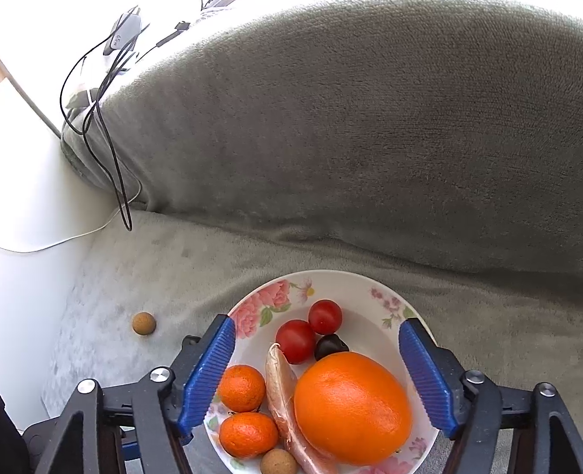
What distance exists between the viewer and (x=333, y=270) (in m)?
0.197

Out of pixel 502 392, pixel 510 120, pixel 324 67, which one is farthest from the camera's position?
pixel 324 67

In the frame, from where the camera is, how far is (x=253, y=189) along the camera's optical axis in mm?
244

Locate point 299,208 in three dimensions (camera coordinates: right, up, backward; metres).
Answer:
(0.007, 0.025, -0.237)

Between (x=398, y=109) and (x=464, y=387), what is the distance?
11.7 cm

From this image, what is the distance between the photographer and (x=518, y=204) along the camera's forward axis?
11.4 centimetres

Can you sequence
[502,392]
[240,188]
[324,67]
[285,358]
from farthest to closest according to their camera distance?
[240,188]
[285,358]
[324,67]
[502,392]

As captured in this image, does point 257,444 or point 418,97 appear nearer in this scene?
point 418,97

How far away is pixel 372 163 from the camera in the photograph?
0.499 ft

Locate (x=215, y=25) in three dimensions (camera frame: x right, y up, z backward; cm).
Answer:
(-5.0, 13.0, -12.8)

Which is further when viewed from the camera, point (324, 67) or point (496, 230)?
point (496, 230)

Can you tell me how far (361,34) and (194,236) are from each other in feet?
0.963

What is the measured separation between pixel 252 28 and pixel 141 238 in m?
0.357

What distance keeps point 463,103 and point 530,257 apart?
125mm

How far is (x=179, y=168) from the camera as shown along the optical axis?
0.869ft

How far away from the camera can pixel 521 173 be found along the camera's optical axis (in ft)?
0.322

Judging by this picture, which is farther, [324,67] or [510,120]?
[324,67]

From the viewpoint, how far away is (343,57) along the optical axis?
101 mm

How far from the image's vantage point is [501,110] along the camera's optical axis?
8.1cm

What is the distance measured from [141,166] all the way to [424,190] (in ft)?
1.041

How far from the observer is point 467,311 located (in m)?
0.170

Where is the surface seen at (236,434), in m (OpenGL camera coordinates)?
(-0.038, -0.124, -0.139)
